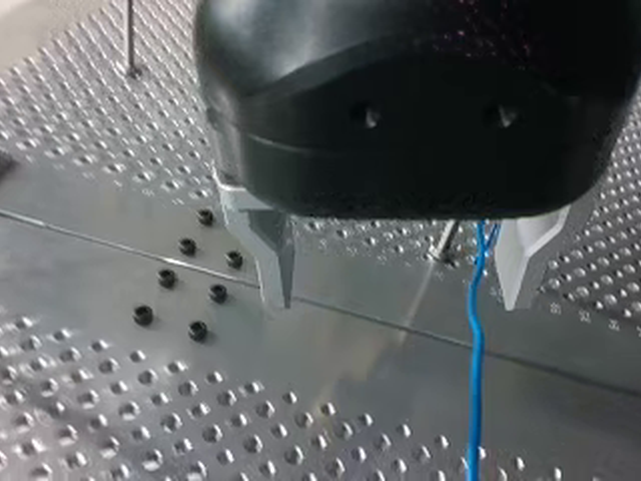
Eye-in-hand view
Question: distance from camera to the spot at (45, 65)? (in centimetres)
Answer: About 50.6 centimetres.

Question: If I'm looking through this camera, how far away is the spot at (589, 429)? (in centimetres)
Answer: About 32.6 centimetres.

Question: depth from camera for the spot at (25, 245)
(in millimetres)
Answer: About 356 millimetres.

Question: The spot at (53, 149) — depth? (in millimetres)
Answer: About 426 millimetres.

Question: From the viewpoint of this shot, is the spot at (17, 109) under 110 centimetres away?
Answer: Yes.

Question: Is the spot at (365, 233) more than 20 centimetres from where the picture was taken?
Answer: Yes.

